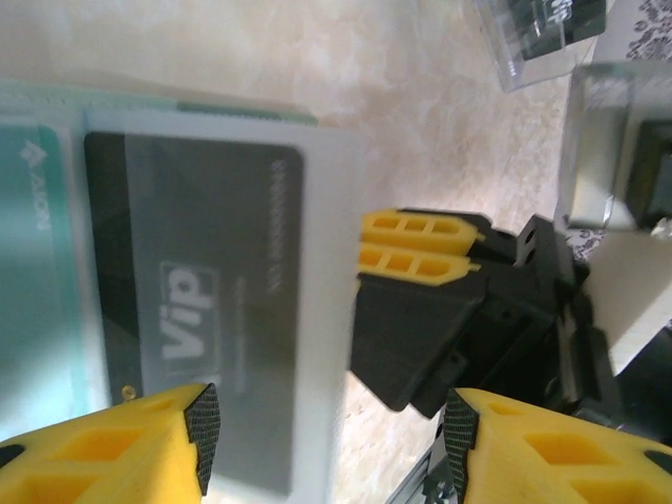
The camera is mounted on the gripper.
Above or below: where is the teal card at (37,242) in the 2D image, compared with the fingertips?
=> above
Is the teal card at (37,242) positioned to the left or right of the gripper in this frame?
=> left
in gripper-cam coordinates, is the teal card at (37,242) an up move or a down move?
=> up
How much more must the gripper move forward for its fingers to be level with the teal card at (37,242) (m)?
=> approximately 0.012 m
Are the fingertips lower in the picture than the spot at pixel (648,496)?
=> no
